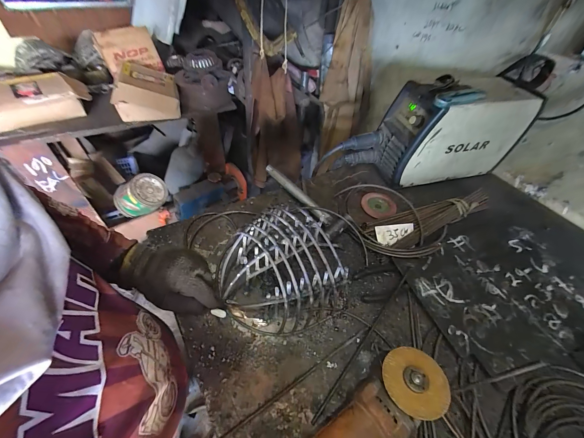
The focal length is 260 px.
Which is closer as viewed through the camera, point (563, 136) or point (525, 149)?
point (563, 136)

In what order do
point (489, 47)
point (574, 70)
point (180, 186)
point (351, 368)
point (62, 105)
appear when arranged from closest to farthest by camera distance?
point (351, 368) → point (574, 70) → point (489, 47) → point (62, 105) → point (180, 186)

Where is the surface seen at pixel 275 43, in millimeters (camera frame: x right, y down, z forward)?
(-59, -628, 927)

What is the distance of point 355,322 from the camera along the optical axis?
1.465 ft

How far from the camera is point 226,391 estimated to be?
14.19 inches

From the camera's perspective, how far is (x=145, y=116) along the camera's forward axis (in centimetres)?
94.3

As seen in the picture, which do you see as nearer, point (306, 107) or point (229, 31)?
point (306, 107)

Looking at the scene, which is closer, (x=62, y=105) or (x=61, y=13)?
(x=62, y=105)

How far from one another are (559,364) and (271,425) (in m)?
0.470

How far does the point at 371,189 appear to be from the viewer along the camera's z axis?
0.656 meters

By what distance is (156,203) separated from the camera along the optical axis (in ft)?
4.149

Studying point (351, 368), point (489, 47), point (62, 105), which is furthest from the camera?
point (62, 105)

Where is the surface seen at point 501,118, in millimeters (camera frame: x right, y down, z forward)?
(461, -221, 570)

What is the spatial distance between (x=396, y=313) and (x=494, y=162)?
1.756 feet

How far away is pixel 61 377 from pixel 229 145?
4.345 ft

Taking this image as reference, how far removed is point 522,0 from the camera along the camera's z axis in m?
0.620

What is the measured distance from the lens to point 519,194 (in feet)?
2.373

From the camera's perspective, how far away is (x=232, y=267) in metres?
0.482

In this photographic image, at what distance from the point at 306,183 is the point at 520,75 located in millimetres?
588

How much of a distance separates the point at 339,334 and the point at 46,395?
1.187 feet

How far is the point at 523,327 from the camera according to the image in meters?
0.448

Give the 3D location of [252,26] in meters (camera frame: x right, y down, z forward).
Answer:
(-0.130, -0.637, 0.854)

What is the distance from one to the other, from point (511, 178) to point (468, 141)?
1.000 ft
